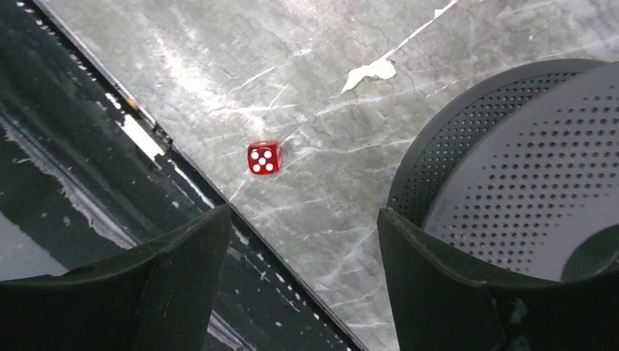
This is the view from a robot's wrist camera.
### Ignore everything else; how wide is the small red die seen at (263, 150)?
1.9 cm

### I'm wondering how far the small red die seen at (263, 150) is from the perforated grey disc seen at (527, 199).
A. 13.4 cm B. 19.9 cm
A.

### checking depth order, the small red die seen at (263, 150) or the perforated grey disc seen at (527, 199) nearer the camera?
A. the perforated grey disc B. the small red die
A.

